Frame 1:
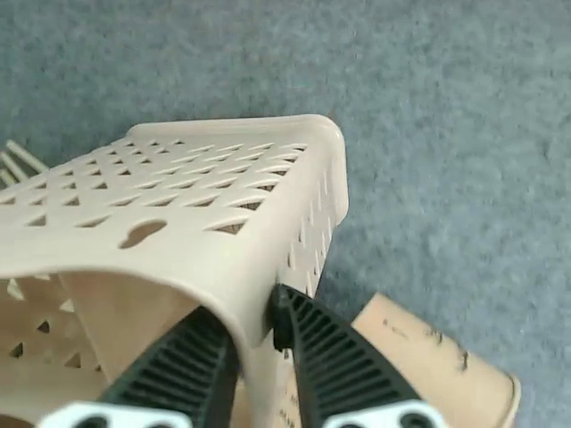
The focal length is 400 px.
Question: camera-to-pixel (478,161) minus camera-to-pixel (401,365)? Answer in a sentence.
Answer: Along the optical axis, pixel (478,161) is offset behind pixel (401,365) by 8.3cm.

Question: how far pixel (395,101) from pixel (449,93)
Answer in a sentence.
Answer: Pixel (449,93) lies at a distance from pixel (395,101) of about 4.1cm.

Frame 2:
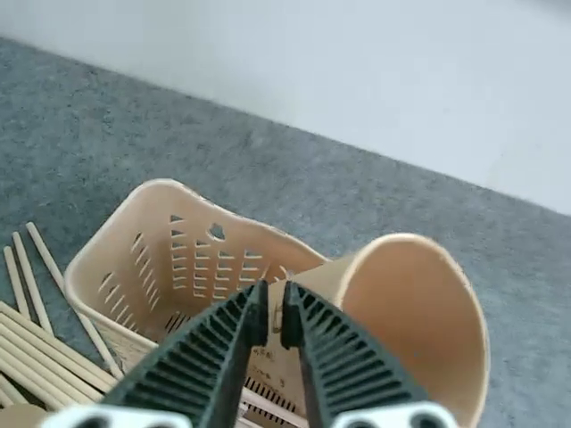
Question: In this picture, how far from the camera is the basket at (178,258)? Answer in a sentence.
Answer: The camera sees the basket at (178,258) at a depth of 26.4cm.

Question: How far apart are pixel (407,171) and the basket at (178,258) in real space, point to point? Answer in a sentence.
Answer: The distance of pixel (407,171) from the basket at (178,258) is about 30.7cm.

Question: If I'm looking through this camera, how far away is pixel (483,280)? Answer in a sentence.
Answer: The camera depth at pixel (483,280) is 41.0cm.

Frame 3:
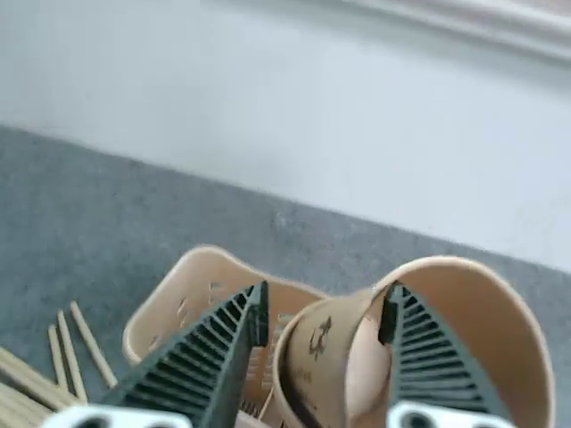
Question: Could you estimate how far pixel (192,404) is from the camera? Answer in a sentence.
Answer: From where the picture was taken, pixel (192,404) is about 7.9cm away.

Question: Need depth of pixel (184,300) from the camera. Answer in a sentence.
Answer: Looking through the camera, pixel (184,300) is about 23.6cm away.

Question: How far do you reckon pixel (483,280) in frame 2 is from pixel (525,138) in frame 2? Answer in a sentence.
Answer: The direct distance between pixel (483,280) in frame 2 and pixel (525,138) in frame 2 works out to 15.9cm.

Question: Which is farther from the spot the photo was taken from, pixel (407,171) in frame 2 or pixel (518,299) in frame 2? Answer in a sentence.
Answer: Comparing how far pixel (407,171) in frame 2 and pixel (518,299) in frame 2 are from the camera, the farther is pixel (407,171) in frame 2.

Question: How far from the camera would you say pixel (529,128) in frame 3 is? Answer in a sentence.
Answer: Measured from the camera, pixel (529,128) in frame 3 is 39.8cm away.

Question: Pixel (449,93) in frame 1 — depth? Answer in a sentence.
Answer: Judging by eye, pixel (449,93) in frame 1 is 30.3cm from the camera.

